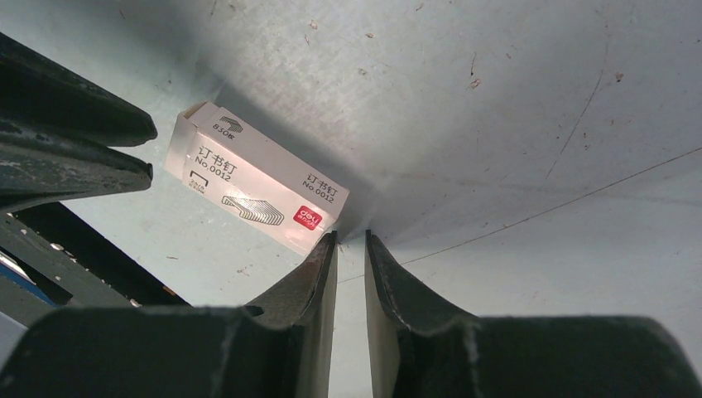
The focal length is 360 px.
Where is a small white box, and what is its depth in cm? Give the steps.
Position in the image: (228, 162)
Edges: (175, 128), (332, 225)
Apparent span = sqrt((332 - 175)**2 + (225 - 128)**2) = 185 px
Physical span ~ 6.1 cm
Depth = focal length * physical span / apparent span = 360 * 6.1 / 185 = 11.9 cm
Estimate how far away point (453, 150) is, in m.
0.118
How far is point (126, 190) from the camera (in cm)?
10.8
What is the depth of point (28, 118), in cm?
9.8
